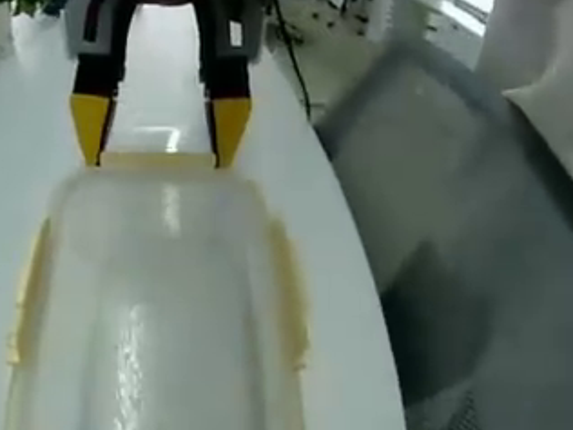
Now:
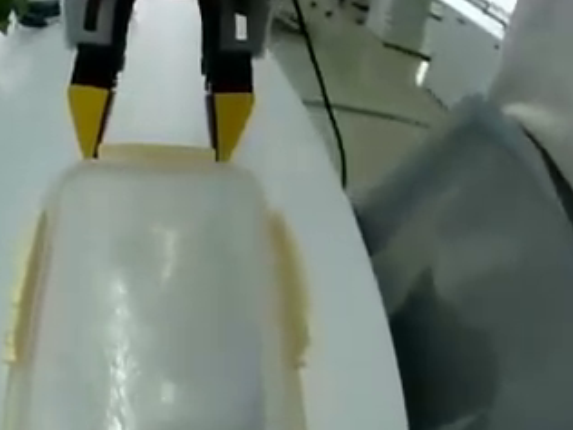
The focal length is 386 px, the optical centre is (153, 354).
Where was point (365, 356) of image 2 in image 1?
[321, 210]
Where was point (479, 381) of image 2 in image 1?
[423, 222]
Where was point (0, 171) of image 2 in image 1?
[31, 105]
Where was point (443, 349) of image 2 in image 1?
[391, 209]
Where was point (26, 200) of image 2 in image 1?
[52, 120]
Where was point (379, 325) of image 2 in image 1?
[334, 193]
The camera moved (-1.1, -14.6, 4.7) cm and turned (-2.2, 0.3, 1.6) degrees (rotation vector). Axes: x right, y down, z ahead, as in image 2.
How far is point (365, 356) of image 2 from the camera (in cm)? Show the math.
In image 1: (321, 210)
Lens distortion: too large to triangulate
Depth by eye ≈ 25.3 cm
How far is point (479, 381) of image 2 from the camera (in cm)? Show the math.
In image 1: (423, 222)
Lens distortion: too large to triangulate
Depth by eye ≈ 20.1 cm
